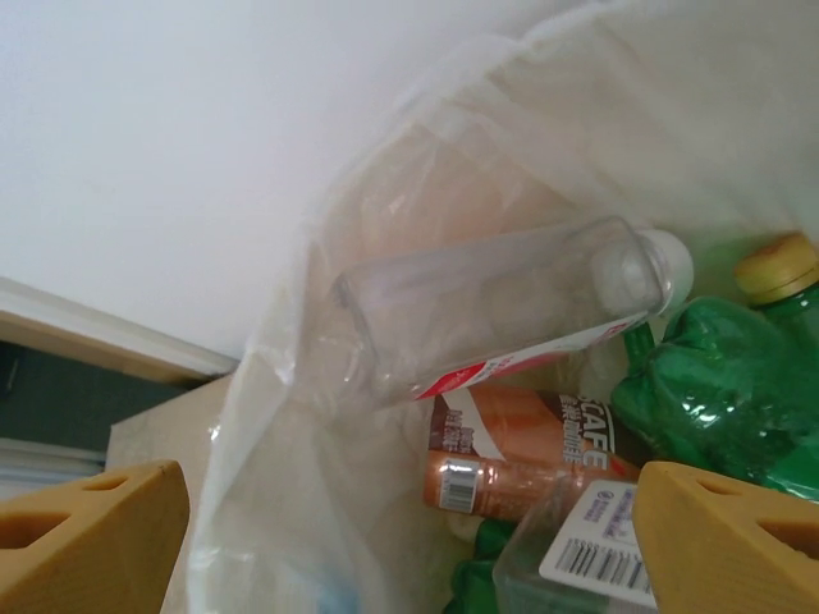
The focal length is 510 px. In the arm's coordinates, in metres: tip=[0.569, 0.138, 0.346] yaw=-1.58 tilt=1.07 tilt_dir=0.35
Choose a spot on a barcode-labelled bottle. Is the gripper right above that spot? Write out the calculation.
Barcode-labelled bottle: at (582, 544)
Going straight down, the gripper lands at: (560, 521)
Offset right in the picture ≈ 0.007 m
Offset up in the picture ≈ -0.007 m
Picture right, in the arm's axes = (cos(yaw), sin(yaw)) = (cos(-1.58), sin(-1.58)) = (-0.009, -1.000)
Picture up, in the arm's axes = (-sin(yaw), cos(yaw)) = (1.000, -0.009)
Move = offset right × picture right + offset up × picture up = 0.007 × (-0.009, -1.000) + (-0.007) × (1.000, -0.009) = (-0.007, -0.007) m
New position = tip + move = (0.569, 0.138) + (-0.007, -0.007) = (0.562, 0.131) m
Distance to move = √((-0.007)² + (-0.007)²) = 0.010 m
Lined up (within 0.02 m)? 0.010 < 0.02, so yes
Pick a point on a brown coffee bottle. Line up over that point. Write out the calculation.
Brown coffee bottle: at (512, 467)
Going straight down, the gripper lands at: (560, 521)
Offset right in the picture ≈ -0.024 m
Offset up in the picture ≈ 0.023 m
Picture right, in the arm's axes = (cos(yaw), sin(yaw)) = (cos(-1.58), sin(-1.58)) = (-0.009, -1.000)
Picture up, in the arm's axes = (-sin(yaw), cos(yaw)) = (1.000, -0.009)
Move = offset right × picture right + offset up × picture up = -0.024 × (-0.009, -1.000) + 0.023 × (1.000, -0.009) = (0.023, 0.024) m
New position = tip + move = (0.569, 0.138) + (0.023, 0.024) = (0.592, 0.162) m
Distance to move = √(0.023² + 0.024²) = 0.033 m
Lined up already (within 0.02 m)? 0.033 ≥ 0.02, so no
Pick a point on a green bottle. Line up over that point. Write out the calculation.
Green bottle: at (717, 384)
Going straight down, the gripper lands at: (560, 521)
Offset right in the picture ≈ 0.053 m
Offset up in the picture ≈ 0.042 m
Picture right, in the arm's axes = (cos(yaw), sin(yaw)) = (cos(-1.58), sin(-1.58)) = (-0.009, -1.000)
Picture up, in the arm's axes = (-sin(yaw), cos(yaw)) = (1.000, -0.009)
Move = offset right × picture right + offset up × picture up = 0.053 × (-0.009, -1.000) + 0.042 × (1.000, -0.009) = (0.042, -0.053) m
New position = tip + move = (0.569, 0.138) + (0.042, -0.053) = (0.611, 0.085) m
Distance to move = √(0.042² + (-0.053)²) = 0.068 m
Lined up already (within 0.02 m)? 0.068 ≥ 0.02, so no
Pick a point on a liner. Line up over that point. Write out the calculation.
Liner: at (294, 422)
Going straight down, the gripper lands at: (560, 521)
Offset right in the picture ≈ -0.077 m
Offset up in the picture ≈ 0.032 m
Picture right, in the arm's axes = (cos(yaw), sin(yaw)) = (cos(-1.58), sin(-1.58)) = (-0.009, -1.000)
Picture up, in the arm's axes = (-sin(yaw), cos(yaw)) = (1.000, -0.009)
Move = offset right × picture right + offset up × picture up = -0.077 × (-0.009, -1.000) + 0.032 × (1.000, -0.009) = (0.033, 0.077) m
New position = tip + move = (0.569, 0.138) + (0.033, 0.077) = (0.602, 0.215) m
Distance to move = √(0.033² + 0.077²) = 0.084 m
Lined up already (within 0.02 m)? 0.084 ≥ 0.02, so no
